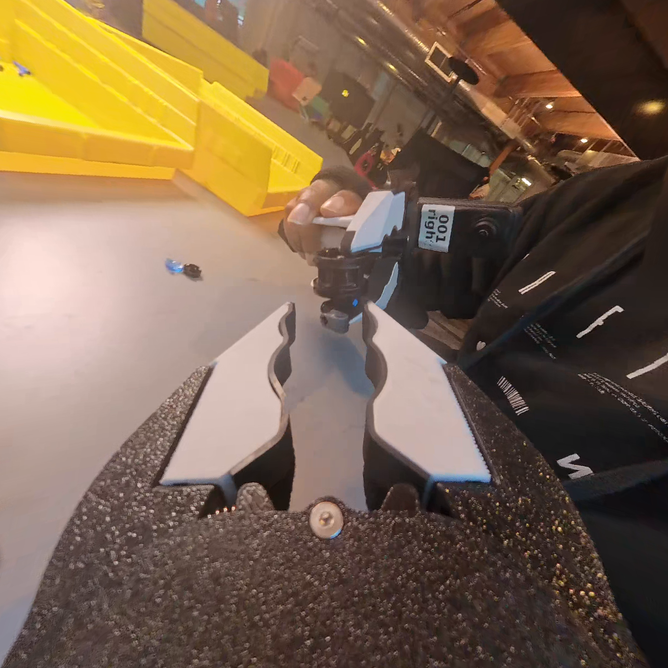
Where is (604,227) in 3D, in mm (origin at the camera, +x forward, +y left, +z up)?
(273, -253, 99)

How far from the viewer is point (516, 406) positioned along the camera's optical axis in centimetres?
24.4

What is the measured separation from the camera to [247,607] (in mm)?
42

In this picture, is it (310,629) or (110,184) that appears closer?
(310,629)

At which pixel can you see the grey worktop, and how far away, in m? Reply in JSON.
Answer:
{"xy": [82, 327], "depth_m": 0.186}

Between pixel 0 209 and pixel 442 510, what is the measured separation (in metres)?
0.342

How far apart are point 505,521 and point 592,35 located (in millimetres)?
4824

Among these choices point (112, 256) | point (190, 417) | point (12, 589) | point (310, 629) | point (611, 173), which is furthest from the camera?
point (611, 173)

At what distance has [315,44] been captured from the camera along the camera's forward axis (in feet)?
13.935

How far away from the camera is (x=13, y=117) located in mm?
220

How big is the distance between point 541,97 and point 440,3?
7.315 ft

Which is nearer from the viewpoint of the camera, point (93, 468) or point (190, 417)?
point (190, 417)

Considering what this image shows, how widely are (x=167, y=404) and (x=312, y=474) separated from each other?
0.462ft

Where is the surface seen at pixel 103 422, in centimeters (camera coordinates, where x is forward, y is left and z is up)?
(15.5, 12.3, -4.8)

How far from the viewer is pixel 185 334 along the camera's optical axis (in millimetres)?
225

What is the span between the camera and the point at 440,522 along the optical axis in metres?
0.052

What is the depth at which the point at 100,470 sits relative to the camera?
5.46 inches

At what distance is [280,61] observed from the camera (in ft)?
9.025
